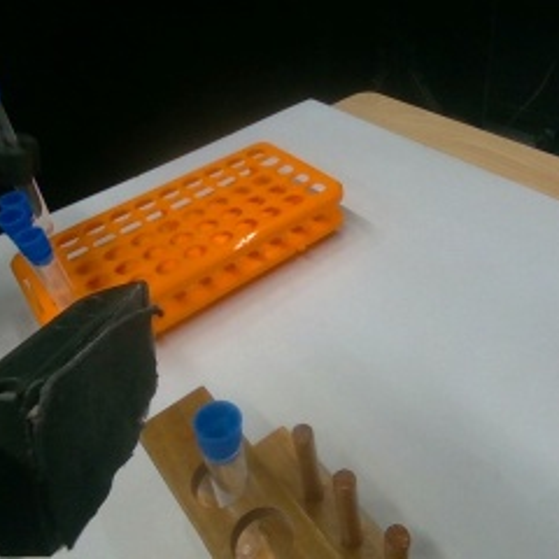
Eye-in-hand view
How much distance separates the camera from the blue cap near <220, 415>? 17.4 centimetres
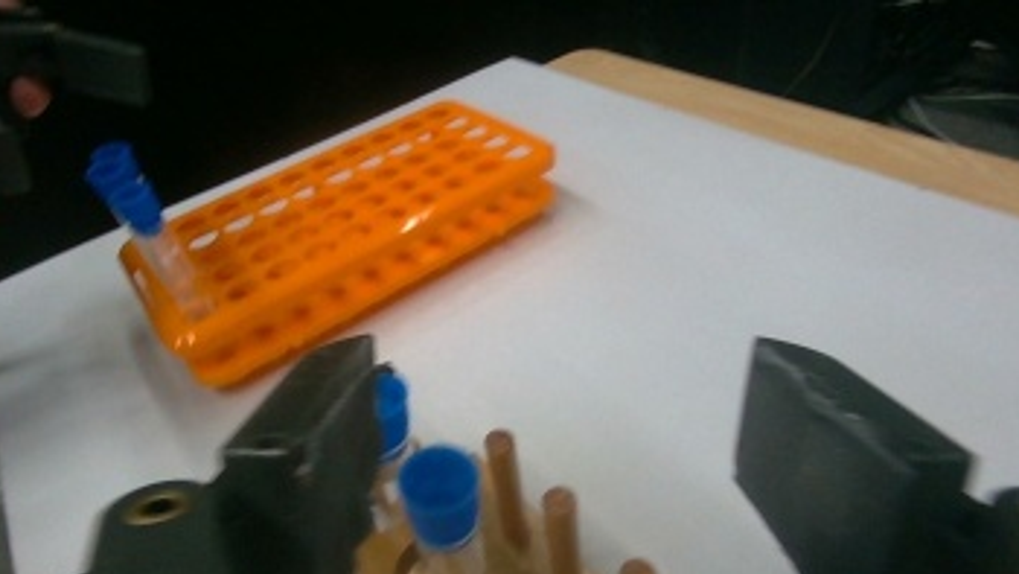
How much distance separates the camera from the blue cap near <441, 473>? 12.7 centimetres
